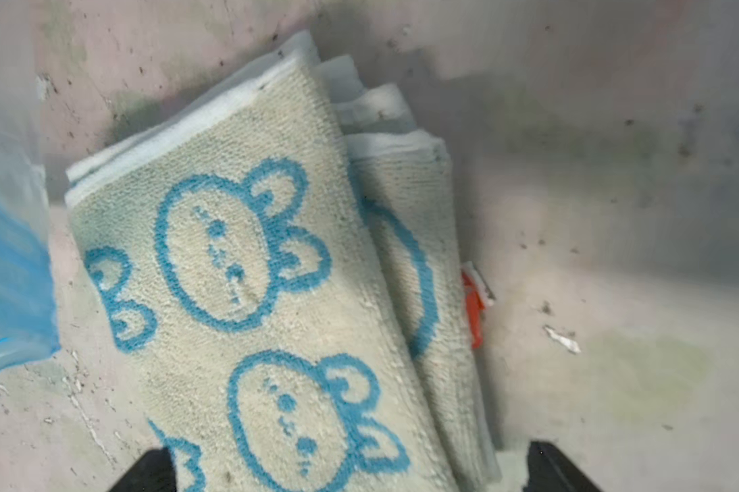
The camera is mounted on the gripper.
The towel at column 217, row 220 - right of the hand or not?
no
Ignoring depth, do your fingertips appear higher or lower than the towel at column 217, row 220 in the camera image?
lower
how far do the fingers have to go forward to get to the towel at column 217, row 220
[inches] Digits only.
2.8
